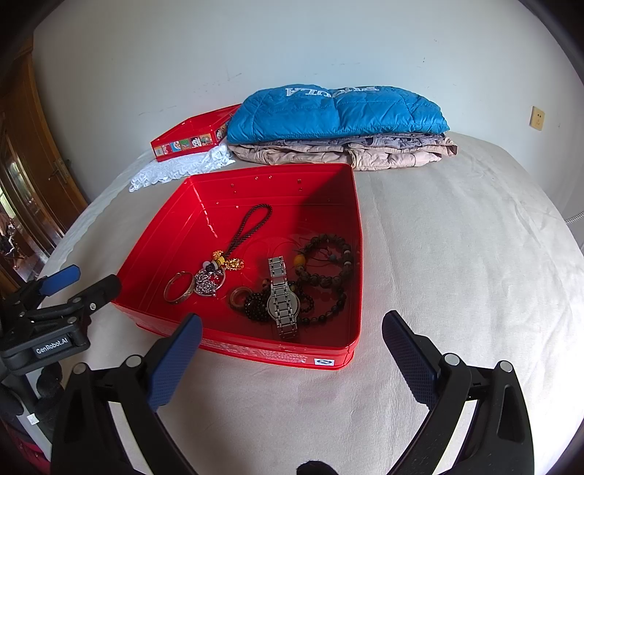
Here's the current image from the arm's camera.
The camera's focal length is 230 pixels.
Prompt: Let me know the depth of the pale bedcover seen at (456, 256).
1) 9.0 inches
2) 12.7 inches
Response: 1

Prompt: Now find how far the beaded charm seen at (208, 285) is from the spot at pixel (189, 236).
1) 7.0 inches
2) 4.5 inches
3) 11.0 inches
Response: 2

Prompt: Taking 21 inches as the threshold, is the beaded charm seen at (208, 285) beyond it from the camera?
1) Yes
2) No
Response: 2

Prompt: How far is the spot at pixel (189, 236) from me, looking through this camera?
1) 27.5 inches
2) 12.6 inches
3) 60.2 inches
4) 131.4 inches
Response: 2

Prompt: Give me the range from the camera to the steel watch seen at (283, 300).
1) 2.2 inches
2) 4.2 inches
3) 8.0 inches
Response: 3

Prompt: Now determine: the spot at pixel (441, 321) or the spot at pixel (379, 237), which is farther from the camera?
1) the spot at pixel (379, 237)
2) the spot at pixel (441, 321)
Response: 1

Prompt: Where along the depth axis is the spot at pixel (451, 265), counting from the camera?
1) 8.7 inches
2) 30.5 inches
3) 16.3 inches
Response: 1

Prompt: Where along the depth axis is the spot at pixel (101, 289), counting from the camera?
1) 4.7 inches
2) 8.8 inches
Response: 1

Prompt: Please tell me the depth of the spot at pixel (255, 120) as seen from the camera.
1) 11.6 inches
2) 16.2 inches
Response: 2

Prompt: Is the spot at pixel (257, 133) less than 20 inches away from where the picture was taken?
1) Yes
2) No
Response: 1

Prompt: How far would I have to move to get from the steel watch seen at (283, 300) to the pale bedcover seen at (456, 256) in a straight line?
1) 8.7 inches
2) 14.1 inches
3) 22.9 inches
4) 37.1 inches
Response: 1

